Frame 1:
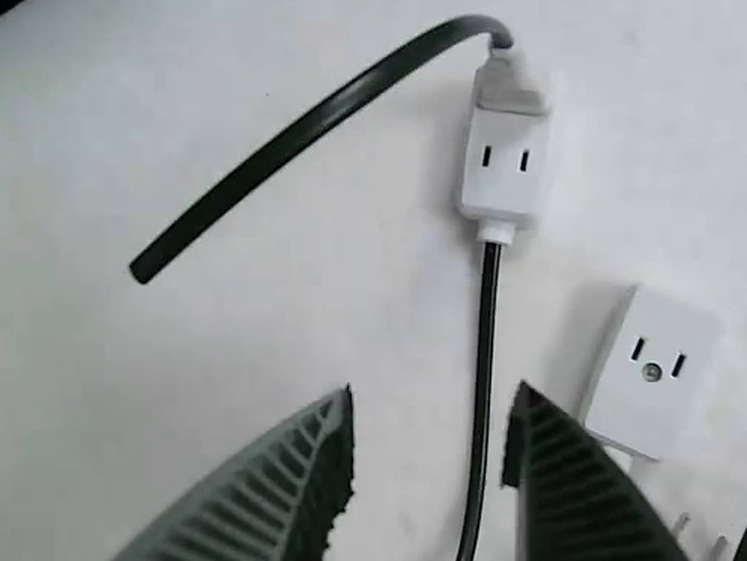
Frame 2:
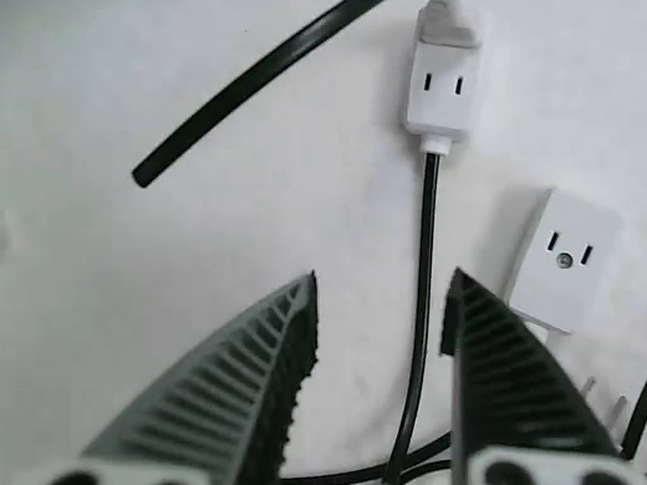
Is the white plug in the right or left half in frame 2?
right
